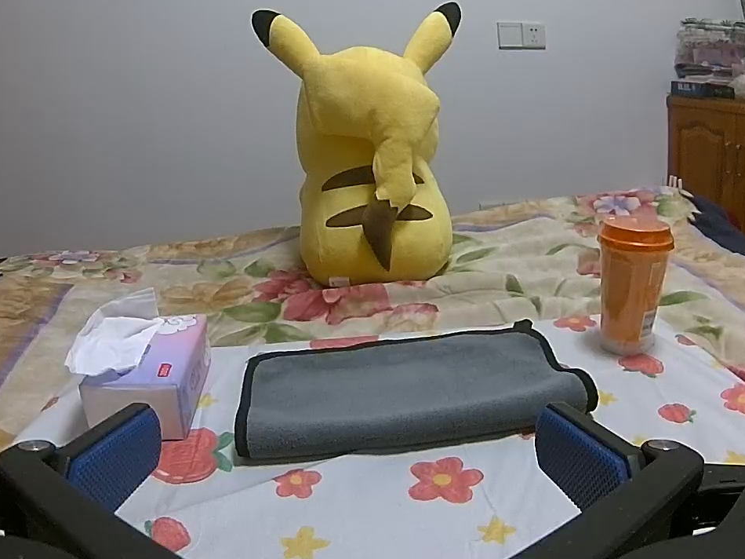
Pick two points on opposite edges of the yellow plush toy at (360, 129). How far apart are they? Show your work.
True span ≈ 34.5 cm
Endpoints: (357, 47), (367, 281)
Span in pixels = √((367 - 357)² + (281 - 47)²) = 234 px
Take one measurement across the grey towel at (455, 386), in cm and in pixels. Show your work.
True span ≈ 29.1 cm
Endpoints: (237, 413), (580, 371)
Span in pixels = √((580 - 237)² + (413 - 371)²) = 346 px
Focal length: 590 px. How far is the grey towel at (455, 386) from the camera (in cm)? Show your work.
Distance = focal length · true span / span in pixels = 590 · 29.1 / 346 = 49.6 cm
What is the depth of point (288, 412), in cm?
46.4
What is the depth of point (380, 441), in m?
0.439
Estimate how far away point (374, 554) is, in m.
0.333
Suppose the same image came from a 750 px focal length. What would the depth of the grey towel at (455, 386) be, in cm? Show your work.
Distance = focal length · true span / span in pixels = 750 · 29.1 / 346 = 63.1 cm
